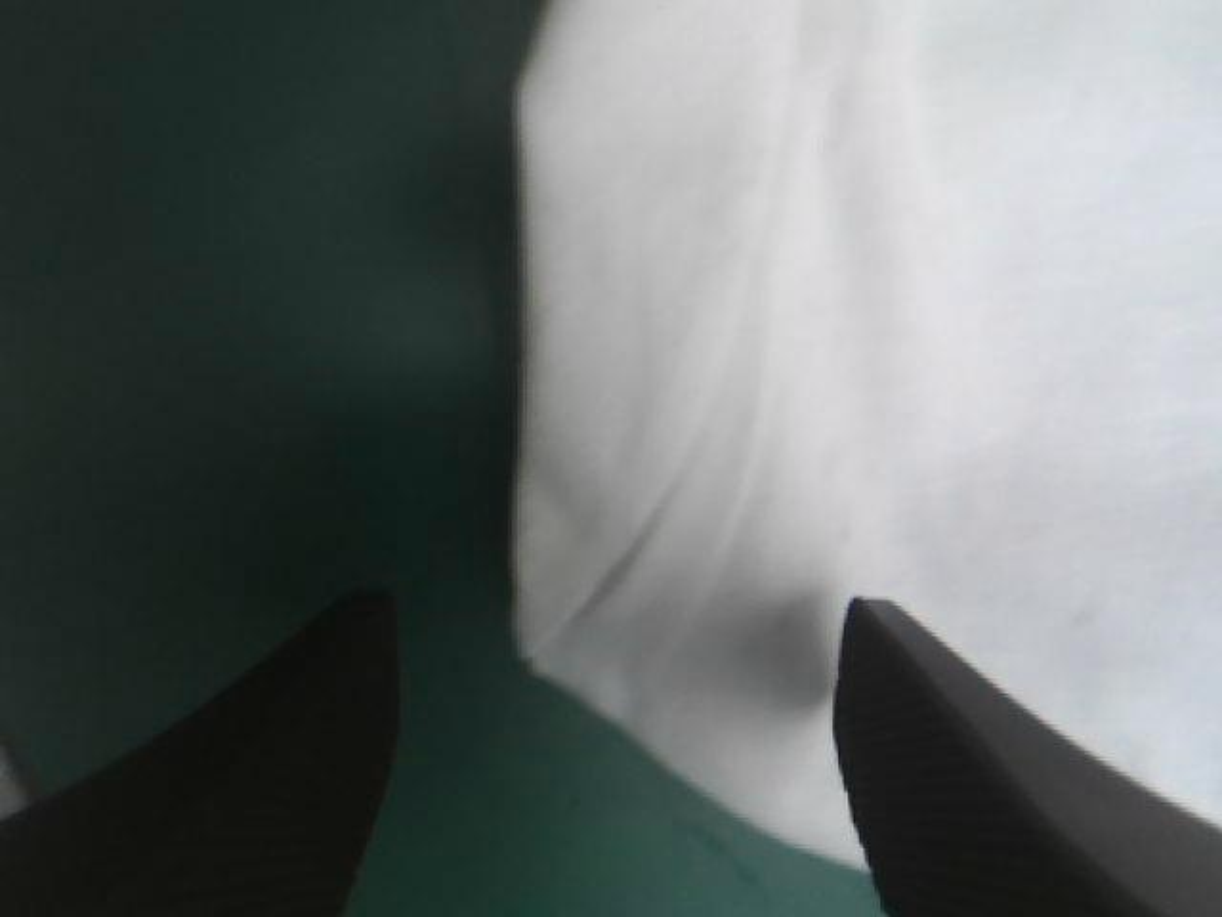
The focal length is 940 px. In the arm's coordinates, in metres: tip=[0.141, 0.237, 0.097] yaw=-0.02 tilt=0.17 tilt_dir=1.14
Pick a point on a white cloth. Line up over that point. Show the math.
White cloth: at (875, 262)
Where the gripper would land: (611, 616)
Error right in the image ≈ 0.033 m
Error up in the image ≈ 0.051 m
Image right, in the arm's axes = (cos(yaw), sin(yaw)) = (cos(-0.02), sin(-0.02)) = (1.000, -0.020)
Image up, in the arm's axes = (-sin(yaw), cos(yaw)) = (0.020, 1.000)
Move = error right · image right + error up · image up = 0.033 · (1.000, -0.020) + 0.051 · (0.020, 1.000) = (0.034, 0.050) m
Goal = tip + move = (0.141, 0.237) + (0.034, 0.050) = (0.175, 0.287) m
Distance to move = √(0.034² + 0.050²) = 0.060 m
Lined up already (within 0.02 m)? 0.060 ≥ 0.02, so no
